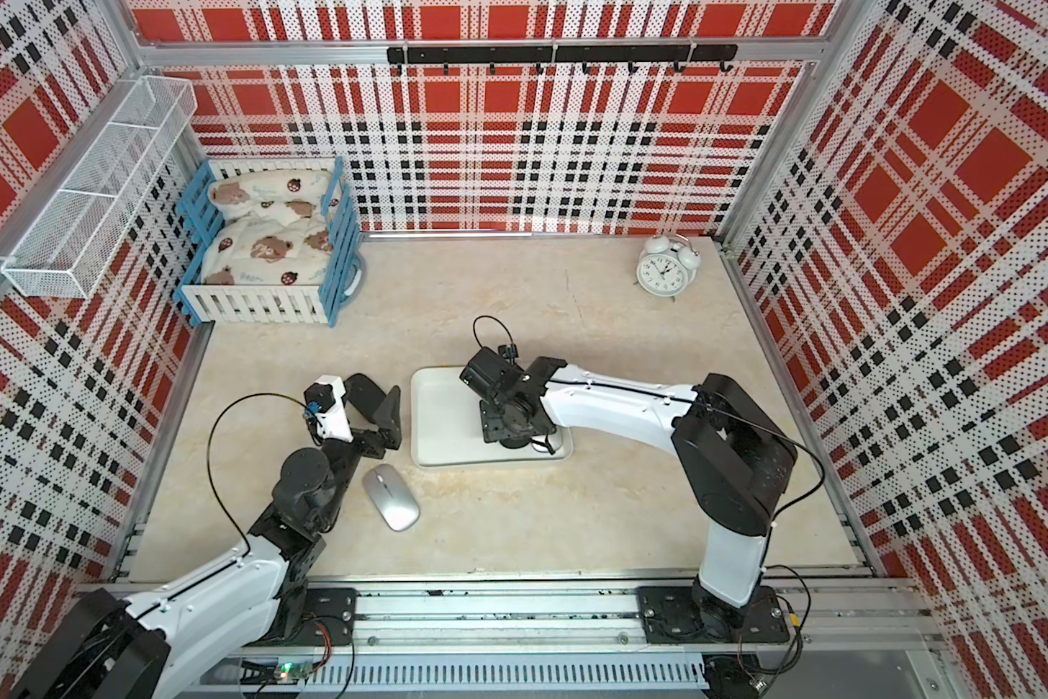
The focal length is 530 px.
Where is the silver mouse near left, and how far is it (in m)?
(399, 510), 0.864 m
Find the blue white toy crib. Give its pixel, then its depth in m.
(345, 275), 1.141 m
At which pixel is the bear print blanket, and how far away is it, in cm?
(254, 249), 108.2 cm
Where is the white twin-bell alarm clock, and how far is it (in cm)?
(666, 268), 106.7 cm
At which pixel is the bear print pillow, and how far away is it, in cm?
(299, 193), 109.2 cm
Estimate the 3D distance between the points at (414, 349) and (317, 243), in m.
0.30
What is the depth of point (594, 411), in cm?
58.8
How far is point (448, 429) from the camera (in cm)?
92.8
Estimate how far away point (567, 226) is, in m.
1.27
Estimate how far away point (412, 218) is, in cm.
127.4
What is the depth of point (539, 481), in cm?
87.9
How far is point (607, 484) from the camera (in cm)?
87.4
